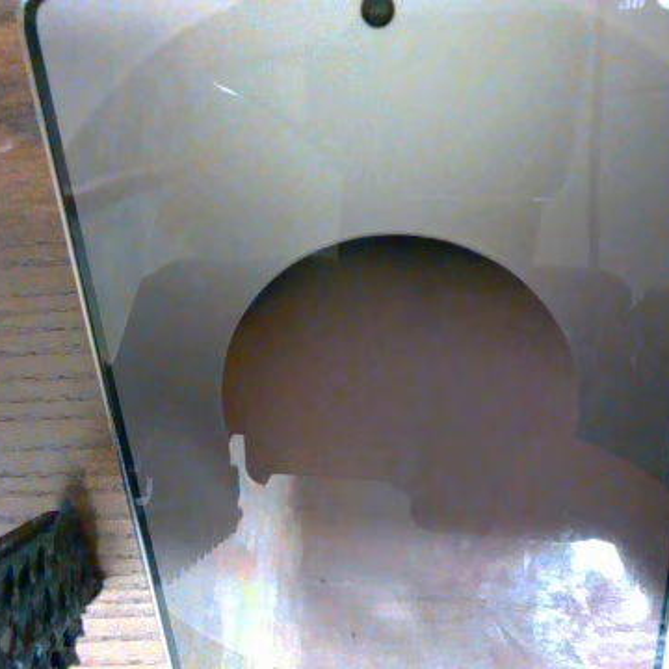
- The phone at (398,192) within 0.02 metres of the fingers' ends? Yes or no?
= no
